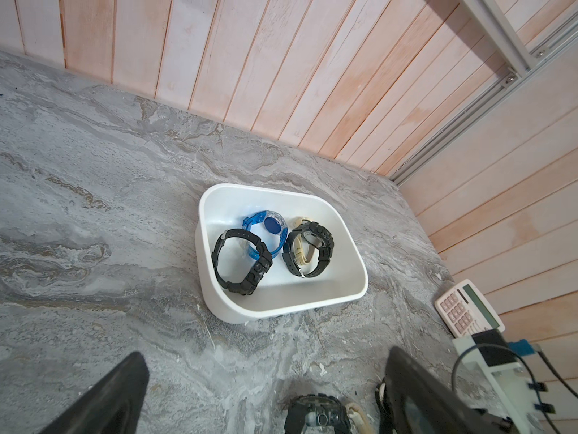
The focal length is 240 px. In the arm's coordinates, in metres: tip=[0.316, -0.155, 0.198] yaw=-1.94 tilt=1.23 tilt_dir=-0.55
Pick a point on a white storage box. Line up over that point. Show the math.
White storage box: at (285, 293)
Going straight down, the gripper lands at: (171, 409)
Gap right in the picture: about 0.123 m
Gap up in the picture: about 0.129 m
Picture right, in the arm's axes = (cos(yaw), sin(yaw)) = (cos(-1.94), sin(-1.94)) = (-0.361, -0.933)
Picture up, in the arm's axes = (-sin(yaw), cos(yaw)) = (0.933, -0.361)
Move = gap right * picture right + gap up * picture up = 0.123 * (-0.361, -0.933) + 0.129 * (0.933, -0.361) = (0.076, -0.161) m
Goal = tip + move = (0.316, -0.155) + (0.076, -0.161) = (0.392, -0.316) m
Distance to move = sqrt(0.076^2 + (-0.161)^2) = 0.178 m
Lined up before the move (within 0.02 m)? 0.178 >= 0.02, so no
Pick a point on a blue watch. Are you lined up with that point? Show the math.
Blue watch: at (271, 219)
Going straight down, the gripper lands at: (171, 409)
Gap right in the picture: about 0.082 m
Gap up in the picture: about 0.216 m
Picture right, in the arm's axes = (cos(yaw), sin(yaw)) = (cos(-1.94), sin(-1.94)) = (-0.361, -0.933)
Picture up, in the arm's axes = (-sin(yaw), cos(yaw)) = (0.933, -0.361)
Move = gap right * picture right + gap up * picture up = 0.082 * (-0.361, -0.933) + 0.216 * (0.933, -0.361) = (0.172, -0.154) m
Goal = tip + move = (0.316, -0.155) + (0.172, -0.154) = (0.488, -0.309) m
Distance to move = sqrt(0.172^2 + (-0.154)^2) = 0.231 m
Lined up (within 0.02 m)? 0.231 >= 0.02, so no
